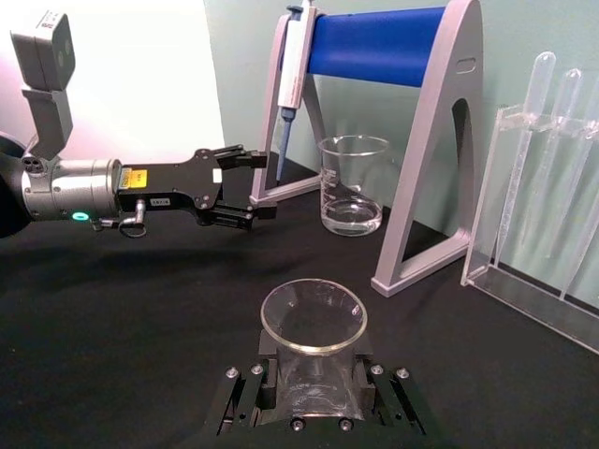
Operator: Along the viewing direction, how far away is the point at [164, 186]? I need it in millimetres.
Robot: Close to 344 millimetres.
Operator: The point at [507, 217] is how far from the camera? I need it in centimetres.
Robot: Roughly 35.9 centimetres from the viewpoint.
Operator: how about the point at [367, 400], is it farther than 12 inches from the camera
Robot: no
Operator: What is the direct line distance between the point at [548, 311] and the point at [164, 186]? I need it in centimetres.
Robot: Estimated: 38.5 centimetres.
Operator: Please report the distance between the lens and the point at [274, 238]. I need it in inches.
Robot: Estimated at 19.6 inches.
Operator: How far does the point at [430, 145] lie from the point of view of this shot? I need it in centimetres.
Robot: Estimated at 33.2 centimetres.
